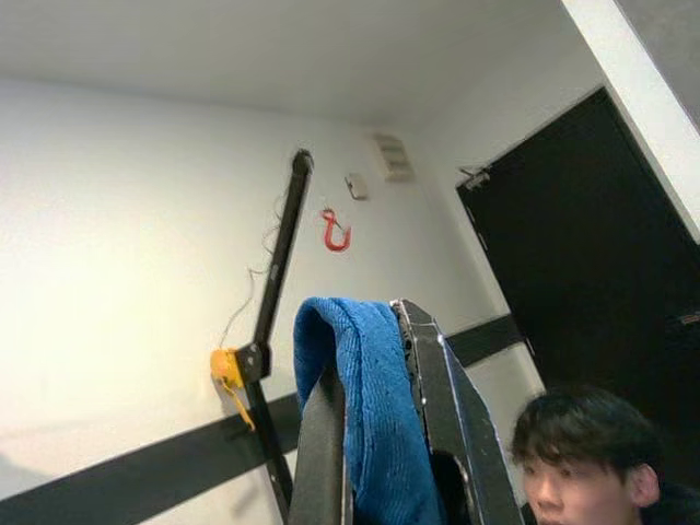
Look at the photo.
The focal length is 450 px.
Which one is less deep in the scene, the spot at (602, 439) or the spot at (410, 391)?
The spot at (410, 391)

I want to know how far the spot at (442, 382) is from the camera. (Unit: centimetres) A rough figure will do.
About 8 cm

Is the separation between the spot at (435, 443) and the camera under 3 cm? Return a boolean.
False

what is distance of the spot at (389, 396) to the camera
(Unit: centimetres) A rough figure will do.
About 7 cm

